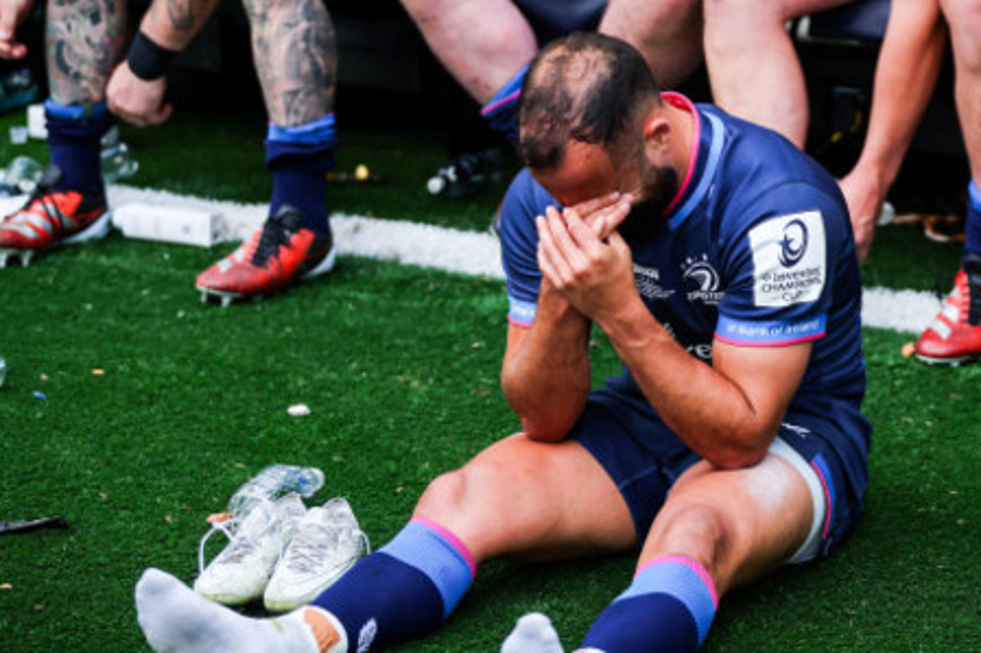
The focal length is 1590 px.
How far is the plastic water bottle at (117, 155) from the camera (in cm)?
492.2
